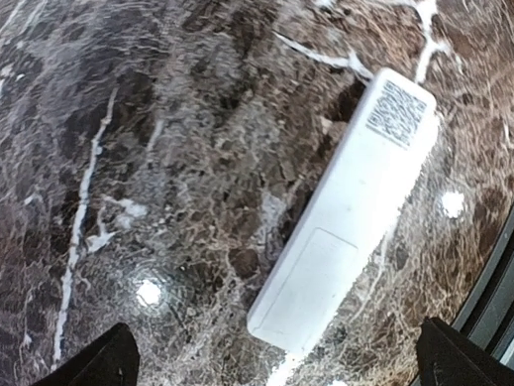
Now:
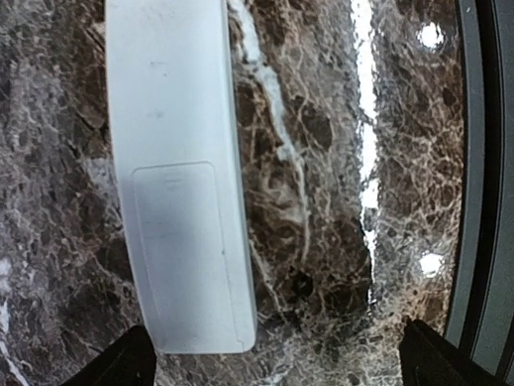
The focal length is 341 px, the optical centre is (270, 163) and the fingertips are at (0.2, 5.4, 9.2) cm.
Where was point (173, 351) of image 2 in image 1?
[257, 335]
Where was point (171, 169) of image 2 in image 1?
[337, 239]
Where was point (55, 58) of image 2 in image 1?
[284, 116]
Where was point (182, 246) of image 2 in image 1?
[313, 280]
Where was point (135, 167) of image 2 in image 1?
[318, 226]
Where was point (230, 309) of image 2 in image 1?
[312, 328]
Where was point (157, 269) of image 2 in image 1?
[291, 285]
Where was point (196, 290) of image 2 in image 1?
[304, 307]
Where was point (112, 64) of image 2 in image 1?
[341, 166]
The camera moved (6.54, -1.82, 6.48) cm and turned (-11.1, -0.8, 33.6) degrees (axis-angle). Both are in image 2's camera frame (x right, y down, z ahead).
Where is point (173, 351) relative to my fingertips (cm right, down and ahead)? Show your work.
Same point in image 1: (257, 335)
Lens distortion: too large to triangulate
Estimated depth ≈ 9.6 cm
Right of the camera ≈ -3.1 cm
Down from the camera ≈ 6.1 cm
From the fingertips = (right, down, depth) - fingertips = (-3.1, 6.1, 9.6) - (0.2, 5.4, 9.2) = (-3.3, 0.7, 0.4) cm
Would closing now pinch that exact spot? maybe
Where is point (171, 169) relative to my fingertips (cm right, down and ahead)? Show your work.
Same point in image 1: (337, 239)
Lens distortion: small
Corrected for the turn = (337, 239) rotated by (11.1, 0.8, -33.6) degrees = (353, 125)
Shift in x = 353 - 171 = 182 px
Pixels from centre = 353 - 270 = 83 px
Depth = (focal length · move right - pixels from centre · move ahead) / shift = (341 · 6.54 - 83 · 6.48) / 182 = (2230.14 - 537.84) / 182 = 1692.3 / 182 = 9.3 cm
Right of the camera = (x - centre x) · depth / focal length = (171 - 270) · 9.3 / 341 = -2.7 cm
Down from the camera = (y - centre y) · depth / focal length = (169 - 163) · 9.3 / 341 = 0.2 cm
From the fingertips = (right, down, depth) - fingertips = (-2.7, 0.2, 9.3) - (0.2, 5.4, 9.2) = (-2.9, -5.2, 0.1) cm
Would closing now pinch that exact spot? no
